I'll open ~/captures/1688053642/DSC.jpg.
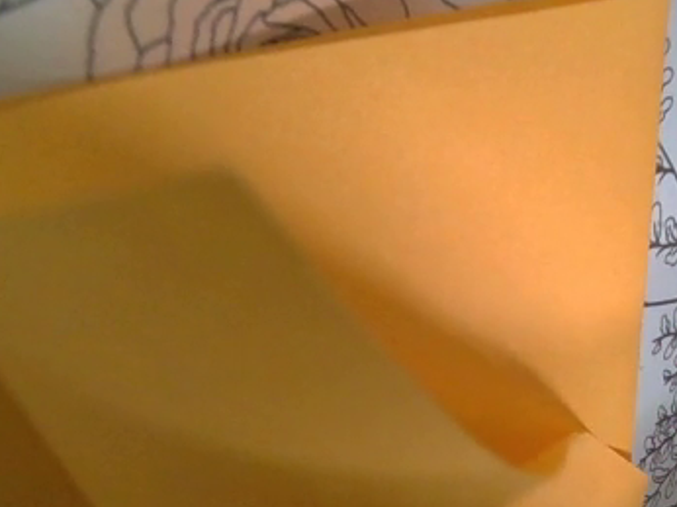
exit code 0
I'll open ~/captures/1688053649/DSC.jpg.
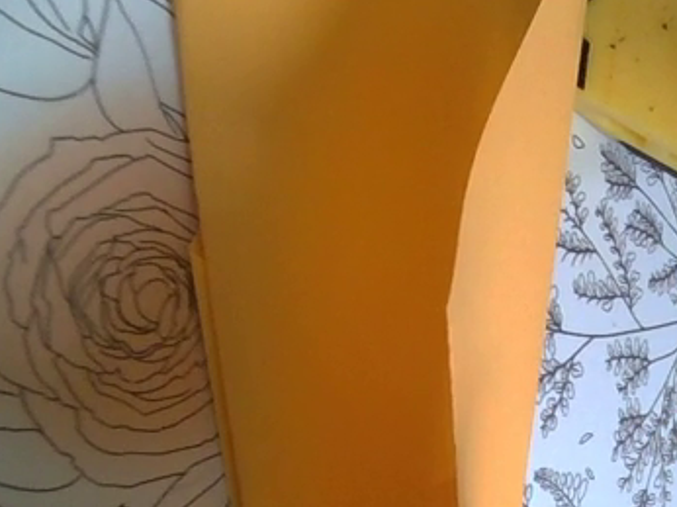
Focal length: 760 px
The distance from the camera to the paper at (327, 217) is 10.2 centimeters.
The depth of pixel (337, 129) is 10.4 centimeters.
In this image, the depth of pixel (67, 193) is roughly 8.8 centimeters.
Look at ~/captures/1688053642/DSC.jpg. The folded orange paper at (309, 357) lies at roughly 6.6 centimeters from the camera.
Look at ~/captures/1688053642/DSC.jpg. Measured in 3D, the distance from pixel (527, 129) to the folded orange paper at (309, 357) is 3.0 centimeters.
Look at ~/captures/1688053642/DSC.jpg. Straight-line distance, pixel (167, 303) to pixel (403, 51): 2.7 centimeters.
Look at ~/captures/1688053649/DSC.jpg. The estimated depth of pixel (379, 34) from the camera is 10.7 centimeters.
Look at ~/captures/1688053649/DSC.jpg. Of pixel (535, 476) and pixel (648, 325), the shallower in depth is pixel (535, 476).
